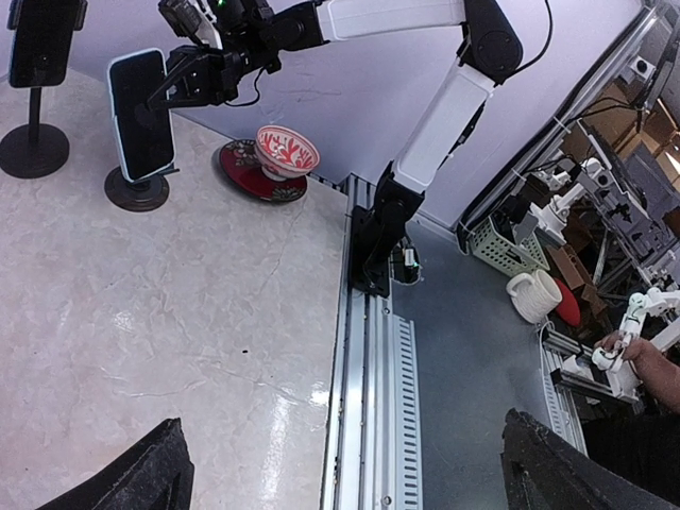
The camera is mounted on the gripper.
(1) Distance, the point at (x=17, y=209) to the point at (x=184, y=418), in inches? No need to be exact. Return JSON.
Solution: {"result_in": 13}
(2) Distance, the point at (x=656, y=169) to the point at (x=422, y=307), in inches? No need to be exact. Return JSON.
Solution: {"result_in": 166}
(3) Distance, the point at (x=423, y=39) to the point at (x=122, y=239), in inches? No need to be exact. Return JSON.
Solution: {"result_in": 23}
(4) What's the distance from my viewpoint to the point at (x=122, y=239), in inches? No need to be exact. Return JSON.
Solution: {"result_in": 16}
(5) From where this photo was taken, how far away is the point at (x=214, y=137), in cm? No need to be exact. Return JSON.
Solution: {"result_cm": 63}
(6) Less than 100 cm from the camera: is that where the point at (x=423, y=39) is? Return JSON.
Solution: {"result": true}
